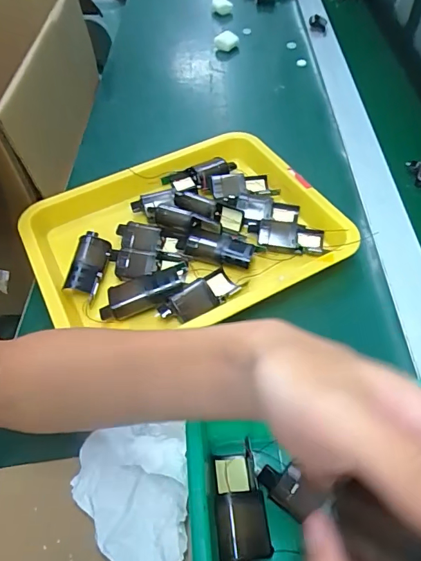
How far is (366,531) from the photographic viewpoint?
0.452ft

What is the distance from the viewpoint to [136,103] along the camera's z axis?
745mm

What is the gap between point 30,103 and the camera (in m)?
0.747

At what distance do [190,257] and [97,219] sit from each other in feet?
0.509

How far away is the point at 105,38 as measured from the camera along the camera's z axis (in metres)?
1.923

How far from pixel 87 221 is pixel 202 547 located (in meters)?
0.407

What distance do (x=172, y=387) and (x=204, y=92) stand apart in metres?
0.659

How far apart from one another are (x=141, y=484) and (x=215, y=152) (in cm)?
41.9

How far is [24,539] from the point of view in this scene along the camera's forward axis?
32.0cm

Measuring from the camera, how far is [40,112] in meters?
0.761

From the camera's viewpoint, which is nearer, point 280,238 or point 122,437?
point 122,437

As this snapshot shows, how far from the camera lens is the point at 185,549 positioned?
294mm

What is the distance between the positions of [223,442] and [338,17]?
109.1 cm

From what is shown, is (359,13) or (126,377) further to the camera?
(359,13)

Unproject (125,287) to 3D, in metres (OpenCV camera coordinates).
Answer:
(-0.089, 0.008, 0.442)

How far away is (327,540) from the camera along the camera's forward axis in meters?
0.148

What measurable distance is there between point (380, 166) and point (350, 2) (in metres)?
0.398

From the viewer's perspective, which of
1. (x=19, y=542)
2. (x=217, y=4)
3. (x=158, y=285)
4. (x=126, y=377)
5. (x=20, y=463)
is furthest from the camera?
(x=217, y=4)

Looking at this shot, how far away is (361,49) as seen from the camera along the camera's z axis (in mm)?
1133

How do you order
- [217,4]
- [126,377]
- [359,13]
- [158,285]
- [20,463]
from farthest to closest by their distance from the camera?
1. [359,13]
2. [217,4]
3. [158,285]
4. [20,463]
5. [126,377]

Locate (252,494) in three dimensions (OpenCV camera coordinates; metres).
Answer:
(0.032, 0.162, 0.317)

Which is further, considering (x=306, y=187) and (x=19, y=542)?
(x=306, y=187)

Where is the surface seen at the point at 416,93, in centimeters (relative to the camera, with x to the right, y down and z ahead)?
(64.7, -58.7, 131.5)
